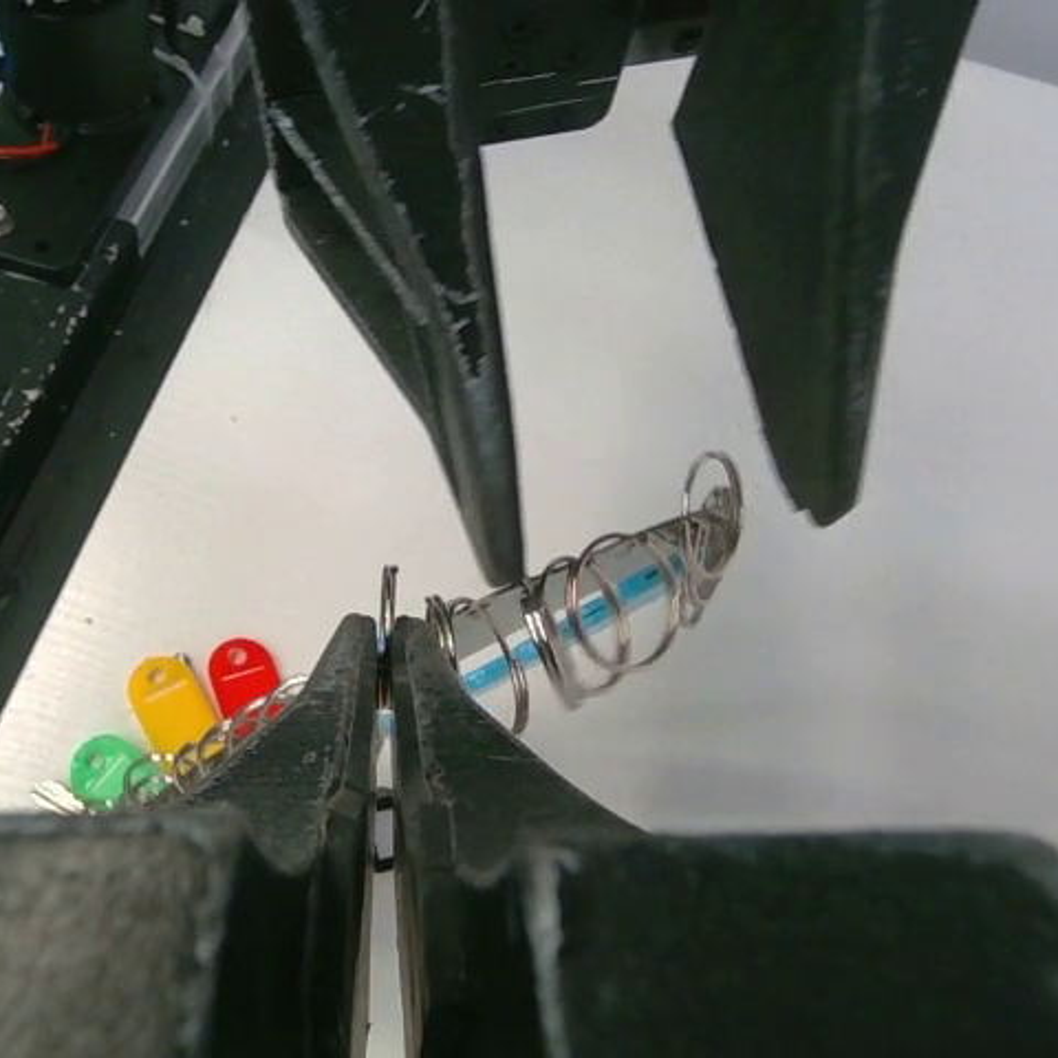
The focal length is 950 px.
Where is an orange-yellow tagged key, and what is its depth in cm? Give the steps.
Pixel: (170, 699)
Opposite edges: (150, 660), (190, 741)
Apparent size = sqrt((190 - 150)^2 + (741 - 660)^2) = 90 px
Real size ≈ 3.0 cm
Distance = focal length * real size / apparent size = 950 * 3.0 / 90 = 31.7 cm
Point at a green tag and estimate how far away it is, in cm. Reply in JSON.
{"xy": [104, 759], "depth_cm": 29.9}
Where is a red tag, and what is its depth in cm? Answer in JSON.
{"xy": [241, 671], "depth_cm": 31.5}
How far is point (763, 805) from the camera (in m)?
0.320
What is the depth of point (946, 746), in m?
0.338
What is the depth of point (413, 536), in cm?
35.2
